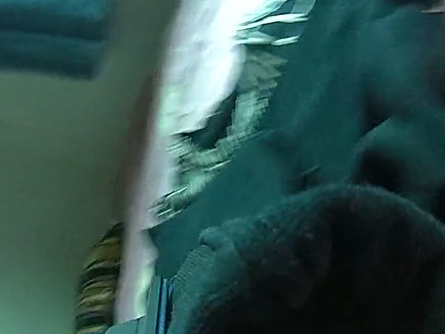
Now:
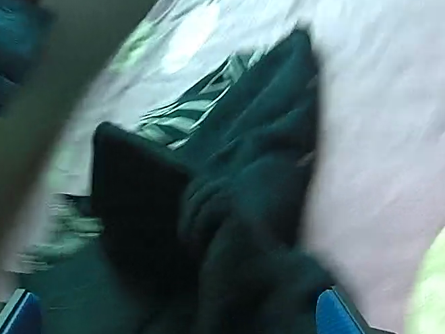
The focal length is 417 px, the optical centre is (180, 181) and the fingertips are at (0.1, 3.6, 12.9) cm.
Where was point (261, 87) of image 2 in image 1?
out of view
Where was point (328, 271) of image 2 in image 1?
out of view
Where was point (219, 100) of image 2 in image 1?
out of view
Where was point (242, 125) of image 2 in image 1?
out of view
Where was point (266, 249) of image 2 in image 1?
[431, 111]
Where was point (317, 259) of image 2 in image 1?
out of view
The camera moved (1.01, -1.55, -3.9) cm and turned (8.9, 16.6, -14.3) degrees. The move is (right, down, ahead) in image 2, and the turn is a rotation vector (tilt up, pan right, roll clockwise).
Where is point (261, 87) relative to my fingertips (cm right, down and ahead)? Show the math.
In image 1: out of view, so can't triangulate
Depth by eye ~ 27.8 cm
Right of the camera ~ 5.6 cm
Down from the camera ~ -6.5 cm
From the fingertips = (right, down, depth) - fingertips = (5.6, -6.5, 27.8) - (0.1, 3.6, 12.9) = (5.5, -10.1, 14.9) cm
Would closing now pinch that exact spot? no
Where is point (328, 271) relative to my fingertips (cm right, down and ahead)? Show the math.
In image 1: out of view, so can't triangulate
Depth by eye ~ 17.8 cm
Right of the camera ~ 6.7 cm
Down from the camera ~ 4.1 cm
From the fingertips = (right, down, depth) - fingertips = (6.7, 4.1, 17.8) - (0.1, 3.6, 12.9) = (6.6, 0.5, 4.9) cm
Would closing now pinch that exact spot? no
